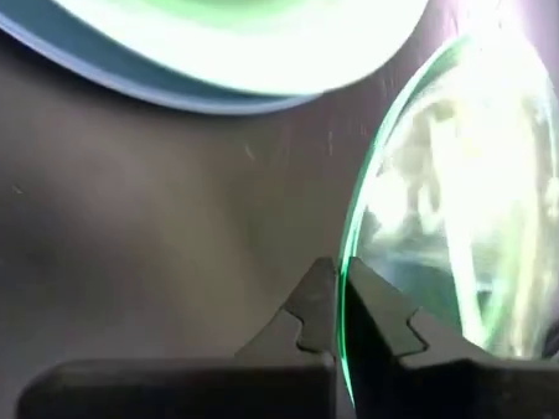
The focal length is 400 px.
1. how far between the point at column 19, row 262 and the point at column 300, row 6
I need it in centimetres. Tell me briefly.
The distance is about 14.9 cm.
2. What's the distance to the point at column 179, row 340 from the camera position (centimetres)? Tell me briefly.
It's about 18.3 cm away.
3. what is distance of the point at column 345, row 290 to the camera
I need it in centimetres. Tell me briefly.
It's 8.9 cm away.
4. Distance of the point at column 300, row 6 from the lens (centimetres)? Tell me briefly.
Looks like 16.9 cm.
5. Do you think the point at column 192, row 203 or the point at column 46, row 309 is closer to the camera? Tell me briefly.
The point at column 46, row 309 is in front.
